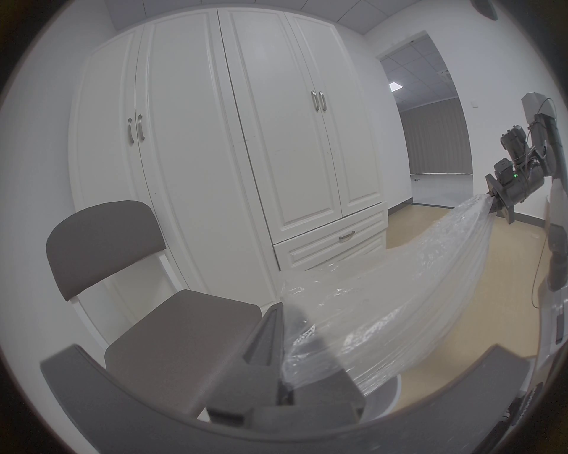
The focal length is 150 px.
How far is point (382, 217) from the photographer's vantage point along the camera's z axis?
0.891 meters

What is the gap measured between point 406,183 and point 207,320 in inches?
107.85

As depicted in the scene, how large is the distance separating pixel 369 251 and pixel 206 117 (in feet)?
3.648

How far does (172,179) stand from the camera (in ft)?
1.516

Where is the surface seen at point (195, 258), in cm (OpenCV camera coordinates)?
(-34.5, 12.2, 54.6)

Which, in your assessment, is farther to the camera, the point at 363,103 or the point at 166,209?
the point at 363,103

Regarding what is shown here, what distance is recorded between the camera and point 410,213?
1.670 m

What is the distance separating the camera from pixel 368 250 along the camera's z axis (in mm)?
907

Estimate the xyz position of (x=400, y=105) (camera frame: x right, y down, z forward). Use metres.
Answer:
(4.611, -4.852, 4.103)

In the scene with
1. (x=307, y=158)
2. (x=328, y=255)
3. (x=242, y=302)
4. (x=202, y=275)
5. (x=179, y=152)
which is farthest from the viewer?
(x=328, y=255)

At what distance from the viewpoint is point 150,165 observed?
1.374 ft

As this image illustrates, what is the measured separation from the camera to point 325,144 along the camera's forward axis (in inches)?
26.09

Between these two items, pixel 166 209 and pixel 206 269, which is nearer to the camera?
pixel 166 209

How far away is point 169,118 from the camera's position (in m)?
0.405

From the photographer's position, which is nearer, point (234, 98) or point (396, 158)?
point (234, 98)

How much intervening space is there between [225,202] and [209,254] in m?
0.216

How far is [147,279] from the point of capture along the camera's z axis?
474 millimetres

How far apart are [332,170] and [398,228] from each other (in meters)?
1.245

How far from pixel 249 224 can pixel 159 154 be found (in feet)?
1.426

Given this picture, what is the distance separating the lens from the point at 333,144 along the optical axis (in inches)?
26.70

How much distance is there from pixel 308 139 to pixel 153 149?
2.060 feet

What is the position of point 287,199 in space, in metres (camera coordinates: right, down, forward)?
(0.014, -0.118, 0.644)

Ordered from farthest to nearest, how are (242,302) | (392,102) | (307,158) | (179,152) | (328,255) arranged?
(392,102) > (328,255) > (307,158) > (179,152) > (242,302)
